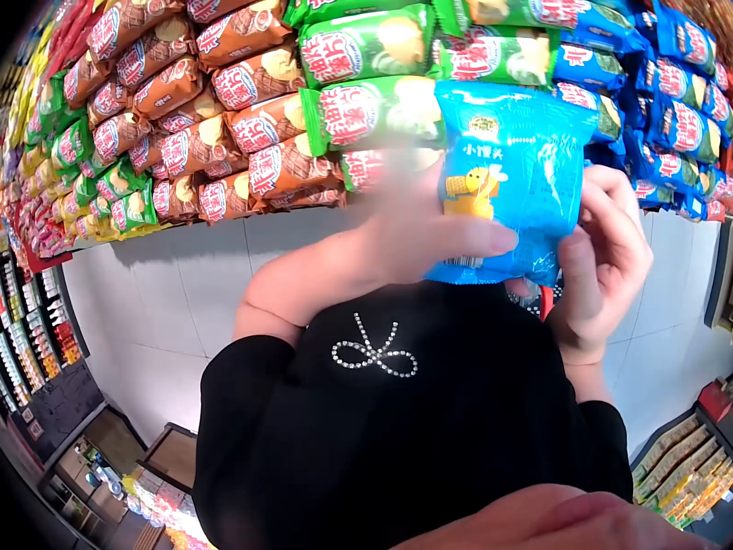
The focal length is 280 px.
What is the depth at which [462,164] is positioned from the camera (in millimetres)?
107

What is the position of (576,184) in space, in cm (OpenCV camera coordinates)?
(9.4, -4.1, 9.7)

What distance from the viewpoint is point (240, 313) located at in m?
0.284

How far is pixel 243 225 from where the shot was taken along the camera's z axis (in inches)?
55.09

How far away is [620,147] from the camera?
7.28 inches

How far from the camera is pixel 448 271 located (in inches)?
5.69

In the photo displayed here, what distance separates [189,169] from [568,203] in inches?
12.94

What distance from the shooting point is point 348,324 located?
21.5cm

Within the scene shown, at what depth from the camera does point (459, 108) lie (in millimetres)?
101

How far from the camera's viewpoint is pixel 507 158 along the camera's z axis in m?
0.099

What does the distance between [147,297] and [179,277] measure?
707 millimetres

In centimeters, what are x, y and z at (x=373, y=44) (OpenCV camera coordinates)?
(0.1, -15.0, 14.0)

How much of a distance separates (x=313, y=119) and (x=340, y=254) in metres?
0.110

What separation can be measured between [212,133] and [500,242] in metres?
0.271

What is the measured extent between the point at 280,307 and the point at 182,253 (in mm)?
1693

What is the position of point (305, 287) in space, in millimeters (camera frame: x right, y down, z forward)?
(-47, 10, 215)

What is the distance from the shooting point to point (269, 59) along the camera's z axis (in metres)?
0.168
